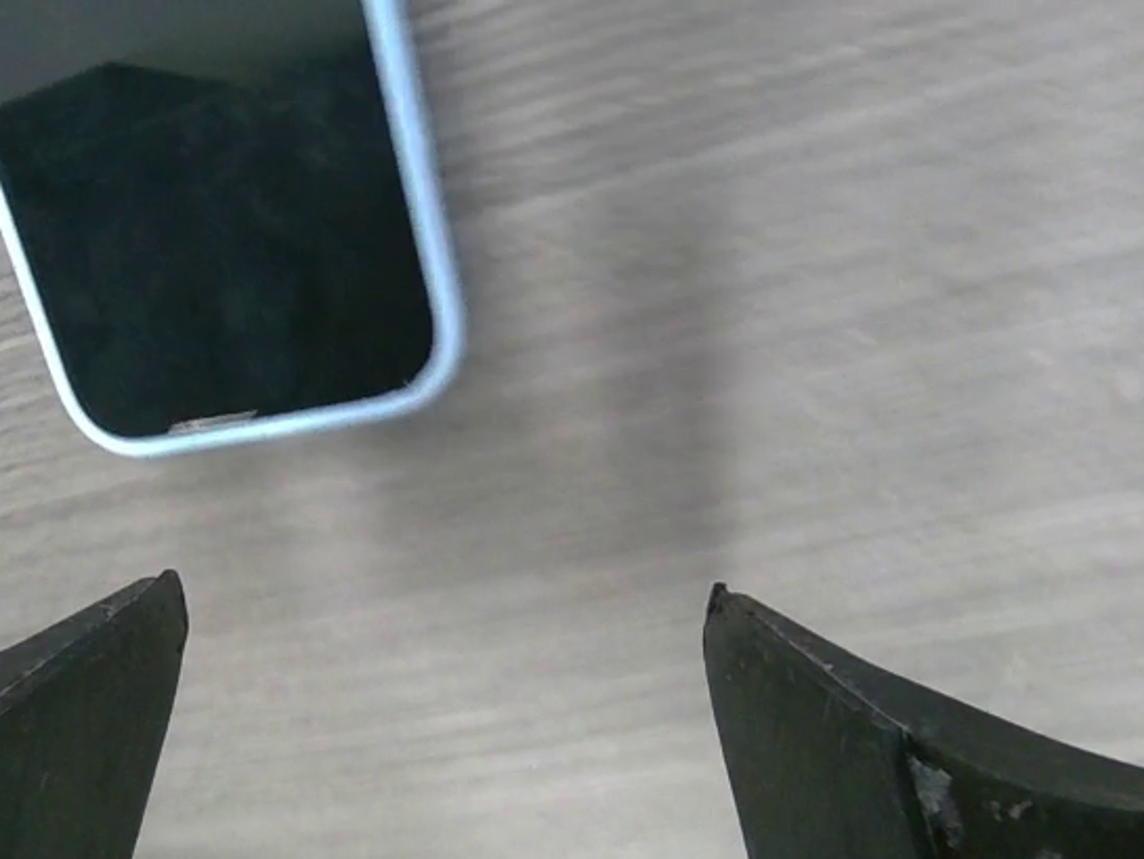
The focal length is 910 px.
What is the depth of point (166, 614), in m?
0.15
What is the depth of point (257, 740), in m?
0.20
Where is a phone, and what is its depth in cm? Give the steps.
Pixel: (200, 137)
Endpoints: (4, 238), (433, 155)
Apparent size = √((433 − 4)² + (238 − 155)²) = 437 px
Actual size ≈ 7.8 cm
Depth = focal length × actual size / apparent size = 910 × 7.8 / 437 = 16.2 cm
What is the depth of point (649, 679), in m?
0.18
